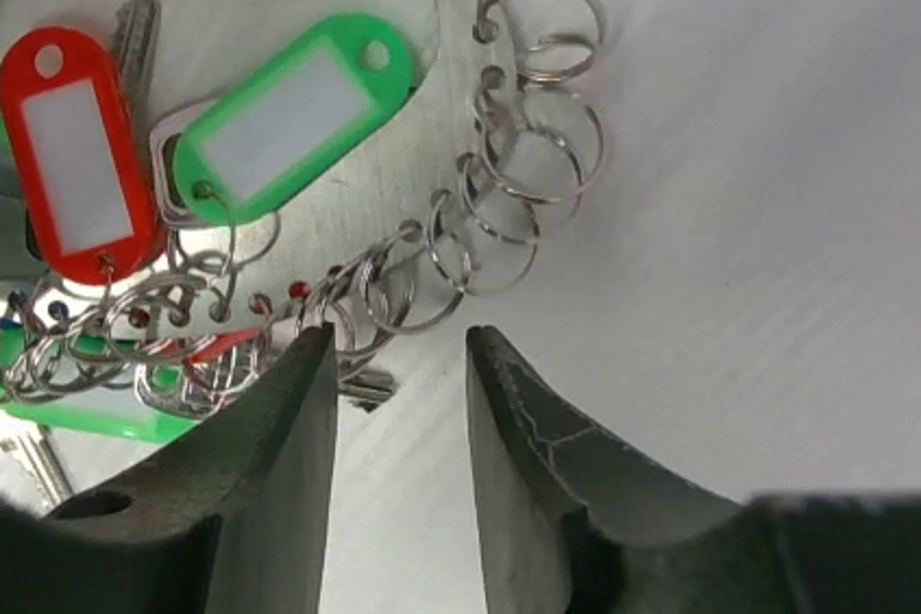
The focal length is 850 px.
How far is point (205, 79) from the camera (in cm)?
16.0
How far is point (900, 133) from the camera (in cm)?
14.9
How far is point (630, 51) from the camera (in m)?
0.15
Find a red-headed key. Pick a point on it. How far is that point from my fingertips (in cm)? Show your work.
Where the fingertips would meet: at (400, 342), depth ≈ 14.9 cm
Red-headed key: at (90, 201), depth ≈ 15.7 cm
Ahead = object depth − fingertip depth = 15.7 − 14.9 = 0.8 cm
Right of the fingertips ≈ -5.7 cm
Down from the fingertips ≈ -2.5 cm
Straight-line distance = √(ahead² + right² + down²) = √(0.8² + (-5.7)² + (-2.5)²) = 6.3 cm
